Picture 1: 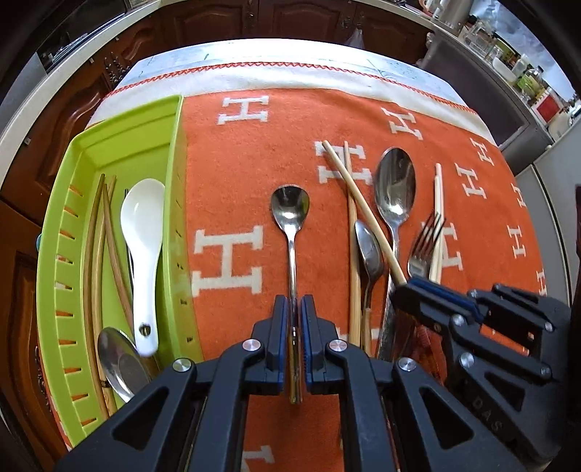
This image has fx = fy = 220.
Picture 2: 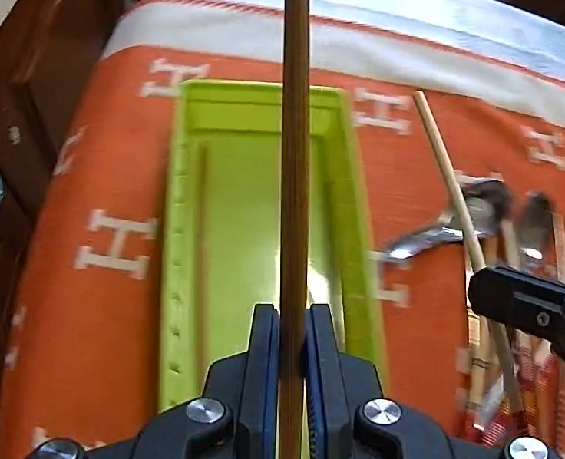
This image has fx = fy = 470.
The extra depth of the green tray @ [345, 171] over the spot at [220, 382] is 0.219m.
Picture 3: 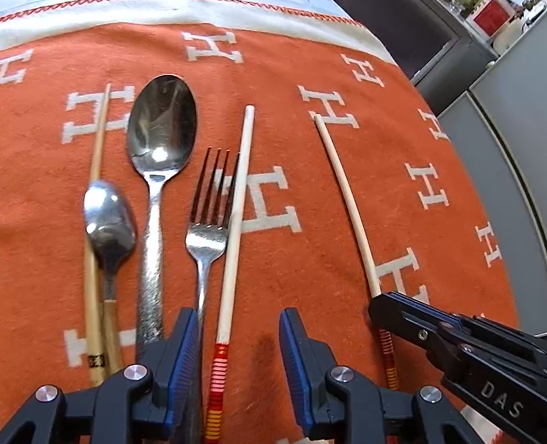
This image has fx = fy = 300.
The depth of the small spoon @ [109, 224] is 0.121m.
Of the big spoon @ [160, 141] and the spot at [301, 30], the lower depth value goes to the big spoon @ [160, 141].
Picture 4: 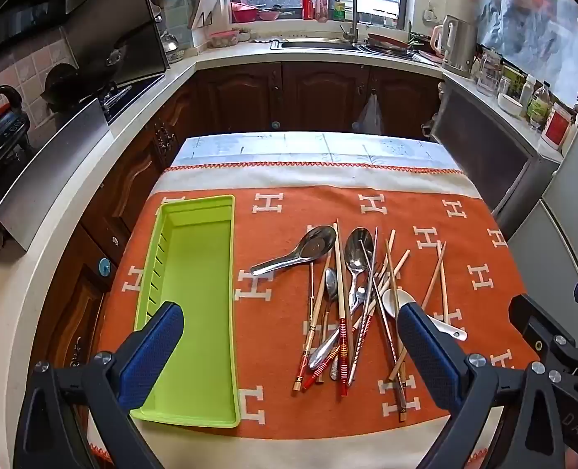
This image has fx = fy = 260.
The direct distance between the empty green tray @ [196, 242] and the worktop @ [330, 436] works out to 0.316m.
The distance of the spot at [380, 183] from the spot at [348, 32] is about 1.215m.
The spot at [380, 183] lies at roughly 0.444m from the camera.
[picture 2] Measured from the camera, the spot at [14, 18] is 0.344m away.
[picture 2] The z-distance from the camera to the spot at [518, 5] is 1.043m.
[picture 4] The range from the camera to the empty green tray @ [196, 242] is 0.363m.
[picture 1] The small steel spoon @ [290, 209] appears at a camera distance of 0.150m.
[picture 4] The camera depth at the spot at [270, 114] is 1.027m.
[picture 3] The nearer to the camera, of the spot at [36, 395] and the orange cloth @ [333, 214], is the spot at [36, 395].
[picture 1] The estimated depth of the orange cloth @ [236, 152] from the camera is 0.166m.
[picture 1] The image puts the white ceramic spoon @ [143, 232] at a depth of 0.125m.
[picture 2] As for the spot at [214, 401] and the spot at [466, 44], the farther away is the spot at [466, 44].
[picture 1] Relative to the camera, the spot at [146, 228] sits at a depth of 0.126m.
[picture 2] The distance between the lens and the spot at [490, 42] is 0.472m.
